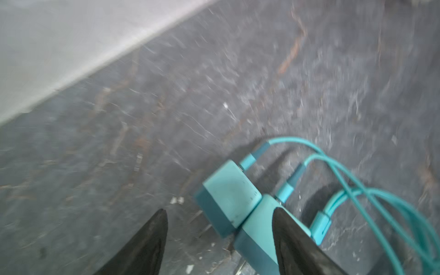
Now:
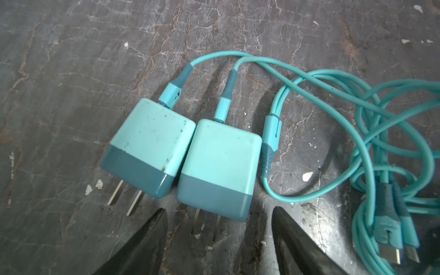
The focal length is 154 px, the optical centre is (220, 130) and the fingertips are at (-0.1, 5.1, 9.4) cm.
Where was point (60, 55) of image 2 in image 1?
[183, 100]
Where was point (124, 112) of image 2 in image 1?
[210, 155]
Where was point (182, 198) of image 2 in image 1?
[235, 246]
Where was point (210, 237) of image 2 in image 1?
out of view
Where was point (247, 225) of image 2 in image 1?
out of view
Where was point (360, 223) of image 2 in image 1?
out of view
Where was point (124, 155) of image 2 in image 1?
[210, 198]
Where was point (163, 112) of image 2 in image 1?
[243, 179]
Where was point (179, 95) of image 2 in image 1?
[253, 163]
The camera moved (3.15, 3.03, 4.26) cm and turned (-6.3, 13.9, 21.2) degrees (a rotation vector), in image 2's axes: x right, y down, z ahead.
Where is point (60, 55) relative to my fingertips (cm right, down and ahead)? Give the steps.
In image 1: (183, 100)
Lens distortion: small
With the camera's turn undone = (183, 100) rotated by (6.3, -13.9, -21.2) degrees = (126, 103)
Shift in x = 126 − 60 = 66 px
Pixels from centre = 126 − 220 = -94 px
Depth = (focal length × move right − pixels from centre × move ahead) ÷ shift = (154 × 3.15 − (-94) × 4.26) ÷ 66 = (485.1 − (-400.44)) ÷ 66 = 885.54 ÷ 66 = 13.4 cm
Right of the camera ≈ -14.0 cm
Down from the camera ≈ -6.1 cm
From the fingertips = (right, down, depth) − fingertips = (-14.0, -6.1, 13.4) − (-0.1, 5.1, 9.4) = (-13.9, -11.2, 4.0) cm
Between the fingers? no
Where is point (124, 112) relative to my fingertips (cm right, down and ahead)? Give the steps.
In image 1: (210, 155)
Lens distortion: small
With the camera's turn undone = (210, 155) rotated by (6.3, -13.9, -21.2) degrees = (179, 148)
Shift in x = 179 − 124 = 55 px
Pixels from centre = 179 − 220 = -41 px
Depth = (focal length × move right − pixels from centre × move ahead) ÷ shift = (154 × 3.15 − (-41) × 4.26) ÷ 55 = (485.1 − (-174.66)) ÷ 55 = 659.76 ÷ 55 = 12.0 cm
Right of the camera = (x − centre x) × depth ÷ focal length = (124 − 220) × 12.0 ÷ 154 = -7.5 cm
Down from the camera = (y − centre y) × depth ÷ focal length = (112 − 130) × 12.0 ÷ 154 = -1.4 cm
From the fingertips = (right, down, depth) − fingertips = (-7.5, -1.4, 12.0) − (-0.1, 5.1, 9.4) = (-7.4, -6.5, 2.6) cm
Between the fingers? no
